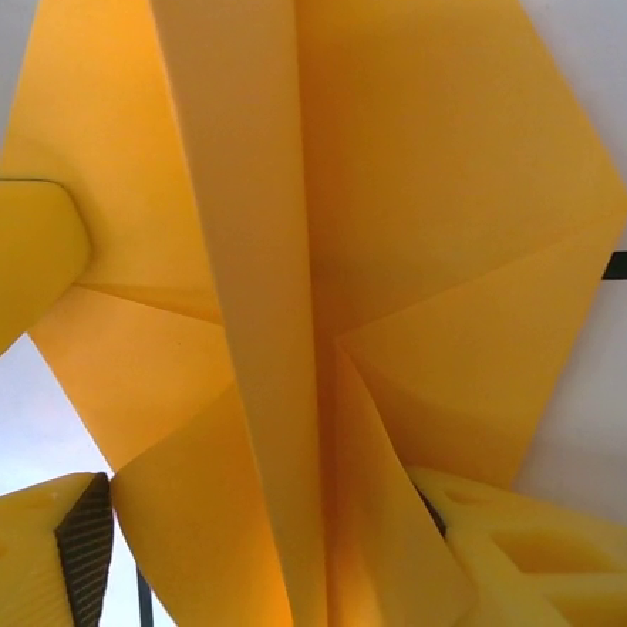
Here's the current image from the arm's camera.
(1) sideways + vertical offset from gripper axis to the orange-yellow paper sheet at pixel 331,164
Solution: 0.013 m right and 0.050 m up
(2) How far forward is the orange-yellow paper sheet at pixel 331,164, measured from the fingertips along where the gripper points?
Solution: 0.022 m
